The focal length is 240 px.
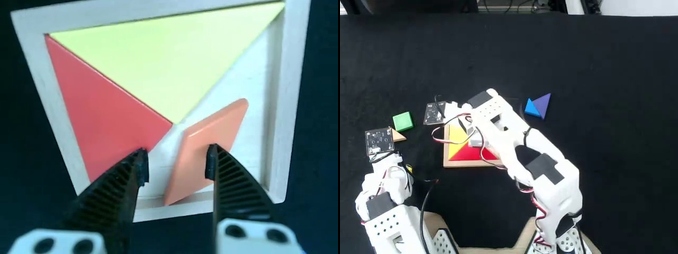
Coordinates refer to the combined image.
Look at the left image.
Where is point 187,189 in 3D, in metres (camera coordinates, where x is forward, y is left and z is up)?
(0.149, -0.008, -0.039)

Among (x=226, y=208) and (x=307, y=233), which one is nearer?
(x=226, y=208)

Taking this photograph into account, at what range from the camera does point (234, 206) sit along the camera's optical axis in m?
0.09

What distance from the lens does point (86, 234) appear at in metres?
0.07

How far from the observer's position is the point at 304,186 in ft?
0.51

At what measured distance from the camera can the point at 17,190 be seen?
146 mm

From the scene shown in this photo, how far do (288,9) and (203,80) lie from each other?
49 millimetres

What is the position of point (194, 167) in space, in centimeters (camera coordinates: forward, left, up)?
(14.3, -1.2, -2.4)

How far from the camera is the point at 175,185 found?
14.6 cm

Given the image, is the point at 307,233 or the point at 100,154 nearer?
the point at 100,154

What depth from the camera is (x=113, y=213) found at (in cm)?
8.7

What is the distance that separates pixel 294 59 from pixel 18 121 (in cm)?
14.6

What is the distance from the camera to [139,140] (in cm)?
13.2

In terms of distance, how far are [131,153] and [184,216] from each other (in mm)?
65

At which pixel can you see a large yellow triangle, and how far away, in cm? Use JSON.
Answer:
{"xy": [174, 64], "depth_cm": 11.5}

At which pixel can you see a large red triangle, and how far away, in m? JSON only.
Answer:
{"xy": [105, 121], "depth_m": 0.126}

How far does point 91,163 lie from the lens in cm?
13.7

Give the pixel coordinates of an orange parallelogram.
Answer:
(204, 153)

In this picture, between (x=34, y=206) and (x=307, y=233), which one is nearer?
(x=34, y=206)
